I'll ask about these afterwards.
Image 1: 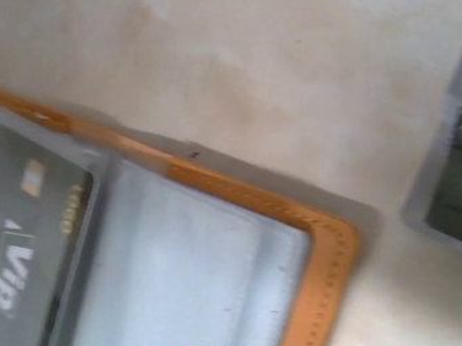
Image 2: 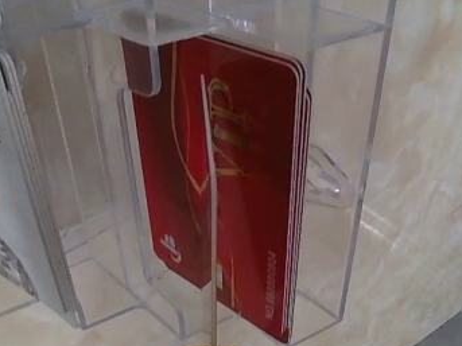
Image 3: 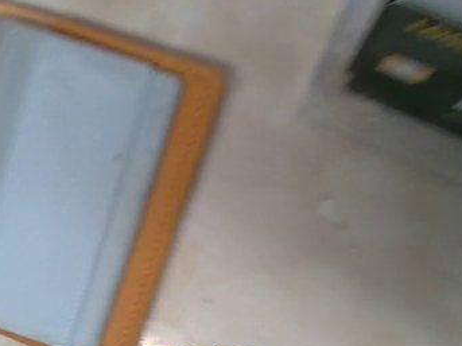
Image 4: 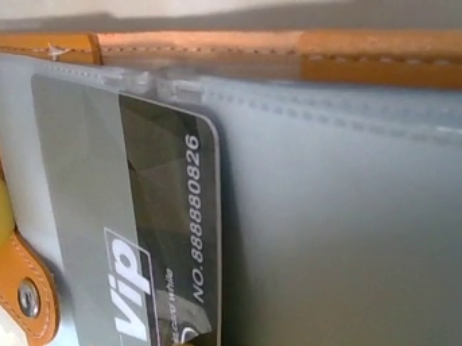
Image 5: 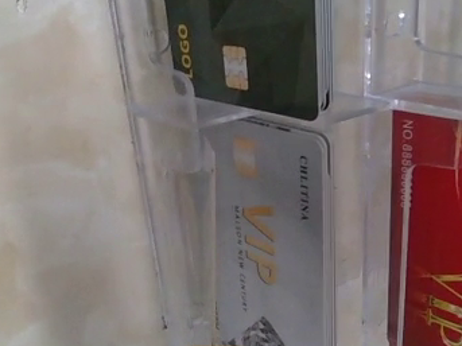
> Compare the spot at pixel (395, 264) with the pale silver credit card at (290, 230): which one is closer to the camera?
pale silver credit card at (290, 230)
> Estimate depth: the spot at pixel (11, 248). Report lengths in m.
0.149
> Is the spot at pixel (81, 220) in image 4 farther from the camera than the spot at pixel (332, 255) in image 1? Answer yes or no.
no
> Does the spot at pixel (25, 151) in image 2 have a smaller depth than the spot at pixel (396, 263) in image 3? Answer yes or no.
yes
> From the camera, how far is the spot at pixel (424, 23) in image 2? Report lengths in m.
0.289
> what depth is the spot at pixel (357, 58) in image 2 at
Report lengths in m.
0.270
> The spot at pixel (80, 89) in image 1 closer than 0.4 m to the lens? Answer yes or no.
yes
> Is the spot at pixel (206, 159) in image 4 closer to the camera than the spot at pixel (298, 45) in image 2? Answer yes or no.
yes
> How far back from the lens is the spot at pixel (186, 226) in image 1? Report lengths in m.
0.150
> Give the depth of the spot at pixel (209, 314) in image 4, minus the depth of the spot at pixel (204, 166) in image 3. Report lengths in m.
-0.085
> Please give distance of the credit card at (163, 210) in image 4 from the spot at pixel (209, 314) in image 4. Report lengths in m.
0.018
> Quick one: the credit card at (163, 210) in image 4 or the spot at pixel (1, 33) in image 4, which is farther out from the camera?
spot at pixel (1, 33) in image 4
